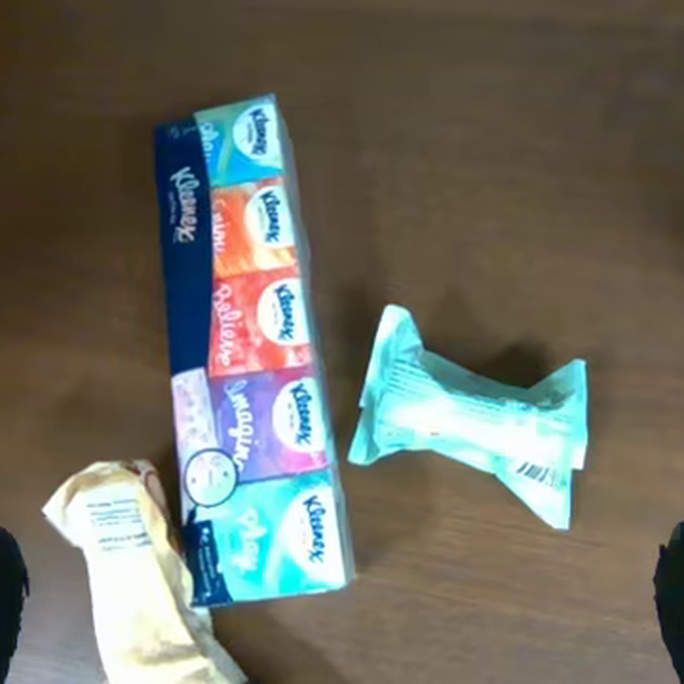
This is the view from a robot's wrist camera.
In this image, the depth of the teal packet @ x=481, y=413 is roughly 0.293 metres.
The Kleenex tissue pack has a width of 0.073 metres.
The length of the Kleenex tissue pack is about 0.263 metres.
The direct distance between the Kleenex tissue pack @ x=247, y=342 and the cream packet @ x=130, y=569 works out to 0.118 metres.
